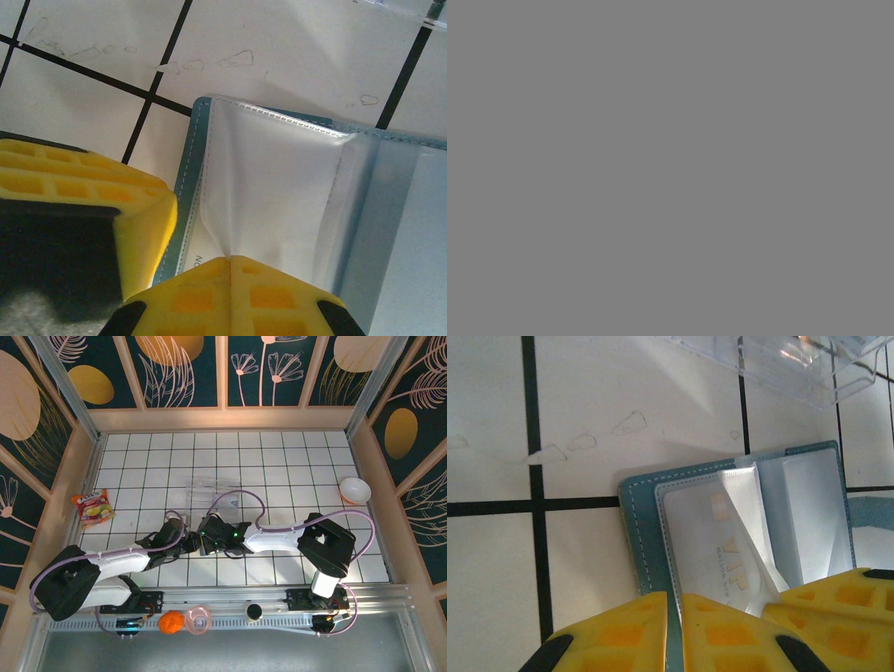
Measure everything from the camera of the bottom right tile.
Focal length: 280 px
Question: Is the card holder at x=637, y=546 leftwards compared to the claw? Answer yes or no.
Answer: yes

Question: what's the forward distance to the card holder at x=637, y=546 from the fingertips along the approach axis
In millimetres, please.
Answer: 16

Question: To point directly at the card holder at x=637, y=546, which way does the arm need to shift in the wrist camera view, upward or downward?
Answer: up

